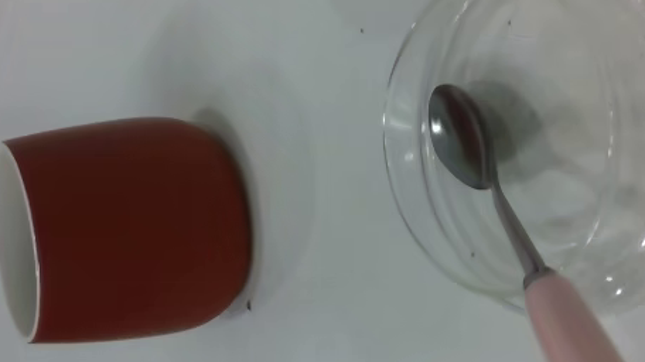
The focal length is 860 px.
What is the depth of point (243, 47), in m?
0.339
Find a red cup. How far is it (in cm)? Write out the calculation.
Pixel: (123, 222)
Edge pixels: (110, 121), (134, 336)
Apparent size = √((134 − 110)² + (336 − 121)²) = 216 px
Actual size ≈ 8.8 cm
Depth = focal length × actual size / apparent size = 860 × 8.8 / 216 = 35.0 cm
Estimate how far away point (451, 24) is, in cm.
23.5
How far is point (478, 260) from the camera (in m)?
0.238
